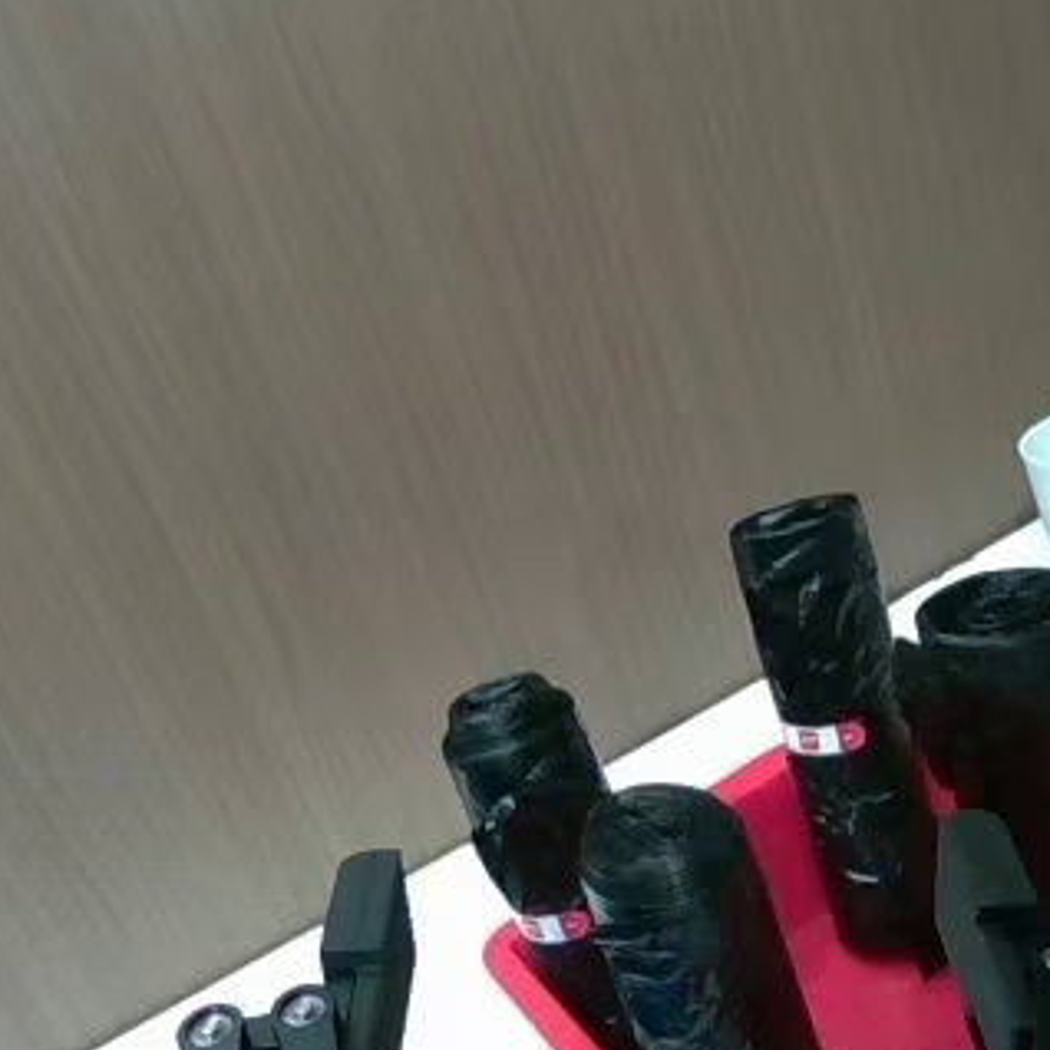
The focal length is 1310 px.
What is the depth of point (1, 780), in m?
0.514
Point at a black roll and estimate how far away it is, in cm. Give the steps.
Position in the image: (691, 942)
Edges: (625, 1005), (786, 948)
Size in the image = sqrt((786 - 625)**2 + (1005 - 948)**2) = 171 px
Actual size ~ 4.1 cm
Distance = focal length * actual size / size in the image = 1310 * 4.1 / 171 = 31.4 cm
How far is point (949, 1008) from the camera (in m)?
0.438
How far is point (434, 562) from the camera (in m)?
0.581
